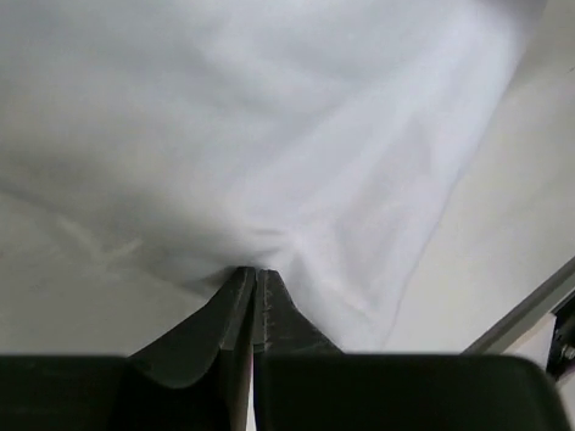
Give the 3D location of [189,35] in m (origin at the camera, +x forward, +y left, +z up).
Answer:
(0.126, 0.026, 0.047)

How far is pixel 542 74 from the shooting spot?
233 mm

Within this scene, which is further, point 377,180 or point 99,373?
point 377,180

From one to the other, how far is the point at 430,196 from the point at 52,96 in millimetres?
161

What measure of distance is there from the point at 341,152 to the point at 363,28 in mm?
43

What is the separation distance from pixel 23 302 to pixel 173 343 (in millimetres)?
67

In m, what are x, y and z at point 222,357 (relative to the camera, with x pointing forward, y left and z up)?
(0.078, 0.011, -0.024)

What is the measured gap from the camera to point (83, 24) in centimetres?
11.0

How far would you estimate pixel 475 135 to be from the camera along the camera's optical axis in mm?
219

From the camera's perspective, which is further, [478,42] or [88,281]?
[478,42]

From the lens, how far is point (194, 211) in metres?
0.145

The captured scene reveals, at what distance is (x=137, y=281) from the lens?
144 millimetres

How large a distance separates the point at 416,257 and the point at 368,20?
0.377ft

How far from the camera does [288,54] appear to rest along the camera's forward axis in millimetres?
147

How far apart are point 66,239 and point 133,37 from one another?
0.056 m

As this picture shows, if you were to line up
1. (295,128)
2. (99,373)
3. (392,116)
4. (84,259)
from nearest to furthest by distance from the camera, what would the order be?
(99,373)
(84,259)
(295,128)
(392,116)

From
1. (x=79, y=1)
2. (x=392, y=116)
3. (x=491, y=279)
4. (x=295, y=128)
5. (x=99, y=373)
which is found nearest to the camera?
(x=99, y=373)

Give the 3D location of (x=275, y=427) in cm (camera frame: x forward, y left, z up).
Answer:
(3.1, 0.1, -1.4)

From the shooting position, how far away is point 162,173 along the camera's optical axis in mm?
135

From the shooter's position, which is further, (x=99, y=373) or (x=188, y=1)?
(x=188, y=1)

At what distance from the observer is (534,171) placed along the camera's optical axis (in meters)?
0.267

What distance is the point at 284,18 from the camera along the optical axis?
0.141m

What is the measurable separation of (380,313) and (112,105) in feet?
0.523
